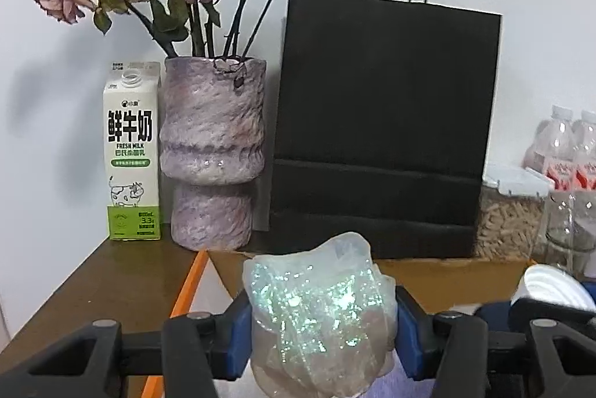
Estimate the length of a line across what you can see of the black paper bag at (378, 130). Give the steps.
Physical span ≈ 25.4 cm
Opposite edges: (276, 119), (486, 143)
Apparent span = sqrt((486 - 276)^2 + (143 - 119)^2) = 211 px
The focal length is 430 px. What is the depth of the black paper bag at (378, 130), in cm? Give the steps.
Depth = focal length * physical span / apparent span = 430 * 25.4 / 211 = 51.8 cm
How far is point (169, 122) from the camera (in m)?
0.50
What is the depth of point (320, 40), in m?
0.48
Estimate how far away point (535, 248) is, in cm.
57.1
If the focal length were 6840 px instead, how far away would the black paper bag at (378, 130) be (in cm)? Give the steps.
Depth = focal length * physical span / apparent span = 6840 * 25.4 / 211 = 823.4 cm
